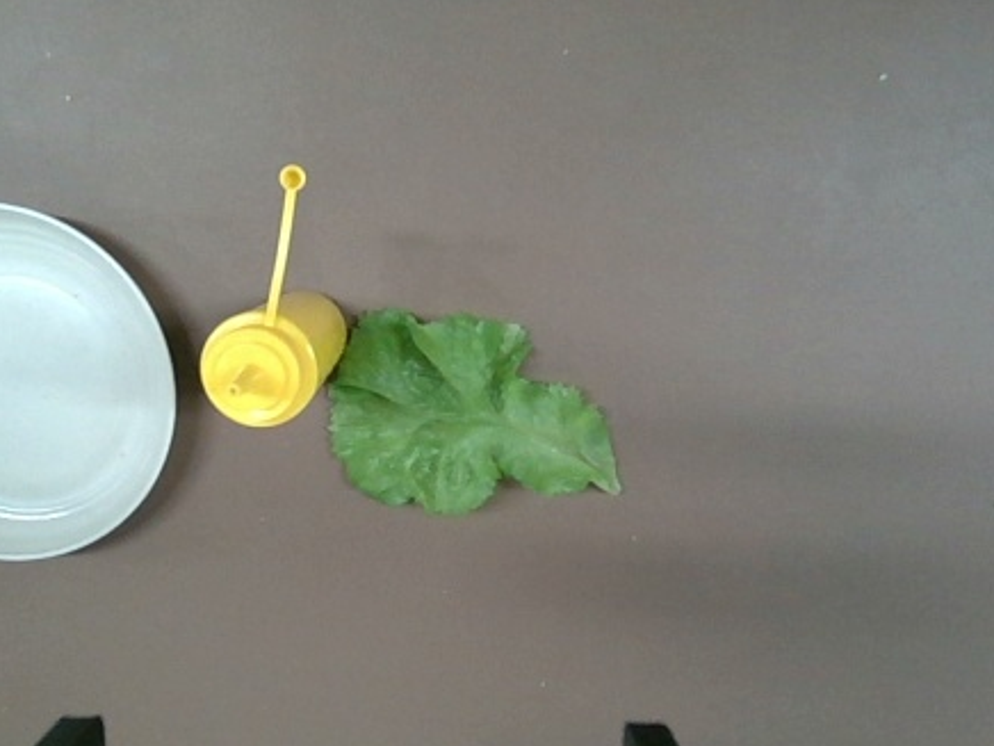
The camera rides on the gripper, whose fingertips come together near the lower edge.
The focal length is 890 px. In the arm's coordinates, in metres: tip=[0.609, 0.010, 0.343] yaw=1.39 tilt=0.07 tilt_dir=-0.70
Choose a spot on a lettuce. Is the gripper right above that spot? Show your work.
Lettuce: at (459, 414)
Where the gripper would land: (423, 424)
Gap right in the picture ~ 0.019 m
Gap up in the picture ~ 0.006 m
Picture right, in the arm's axes = (cos(yaw), sin(yaw)) = (cos(1.39), sin(1.39)) = (0.180, 0.984)
Picture up, in the arm's axes = (-sin(yaw), cos(yaw)) = (-0.984, 0.180)
Move = gap right * picture right + gap up * picture up = 0.019 * (0.180, 0.984) + 0.006 * (-0.984, 0.180) = (-0.002, 0.020) m
New position = tip + move = (0.609, 0.010) + (-0.002, 0.020) = (0.607, 0.030) m
Length of the move = sqrt((-0.002)**2 + 0.020**2) = 0.02010 m
Lined up (within 0.02 m)? 0.02010 >= 0.02, so no
